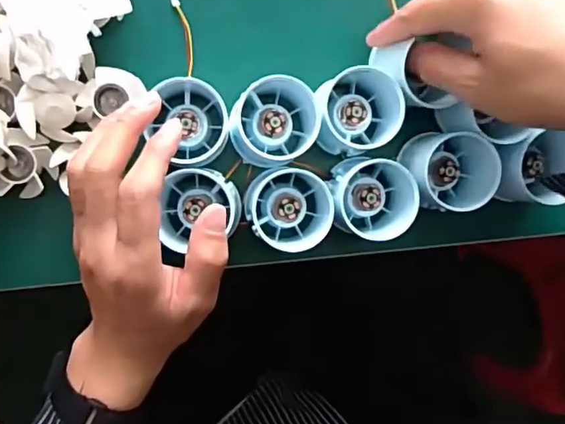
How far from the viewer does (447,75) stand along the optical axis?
0.301 meters

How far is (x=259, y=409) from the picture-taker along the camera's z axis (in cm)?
53.4

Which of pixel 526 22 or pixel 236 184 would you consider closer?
pixel 526 22

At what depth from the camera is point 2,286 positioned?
0.363 m

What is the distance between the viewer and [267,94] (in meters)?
0.366

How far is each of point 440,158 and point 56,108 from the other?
0.836 feet

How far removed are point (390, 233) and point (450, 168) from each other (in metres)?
0.064

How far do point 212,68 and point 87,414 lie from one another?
241 mm

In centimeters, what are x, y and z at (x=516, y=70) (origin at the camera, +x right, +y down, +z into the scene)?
(11.4, -6.9, 26.0)

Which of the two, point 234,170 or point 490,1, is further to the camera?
point 234,170

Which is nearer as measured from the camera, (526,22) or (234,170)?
(526,22)

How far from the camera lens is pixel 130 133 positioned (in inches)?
11.60

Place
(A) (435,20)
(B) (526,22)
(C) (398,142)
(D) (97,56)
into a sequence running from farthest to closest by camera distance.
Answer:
(C) (398,142), (D) (97,56), (A) (435,20), (B) (526,22)

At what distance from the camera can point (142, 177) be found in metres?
0.283

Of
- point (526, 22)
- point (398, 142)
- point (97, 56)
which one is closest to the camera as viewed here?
point (526, 22)

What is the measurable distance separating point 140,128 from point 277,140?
9.6 cm

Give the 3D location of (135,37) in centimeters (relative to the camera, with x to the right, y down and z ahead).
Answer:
(-9.7, -11.6, 35.4)

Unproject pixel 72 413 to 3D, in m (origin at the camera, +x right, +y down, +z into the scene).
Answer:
(-0.133, 0.127, 0.336)

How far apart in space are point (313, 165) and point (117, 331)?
0.170 m

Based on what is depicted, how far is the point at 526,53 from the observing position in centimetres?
25.4

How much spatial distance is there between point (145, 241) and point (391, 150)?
0.195 meters

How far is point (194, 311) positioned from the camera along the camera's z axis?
0.313m

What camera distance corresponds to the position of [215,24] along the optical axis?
367mm
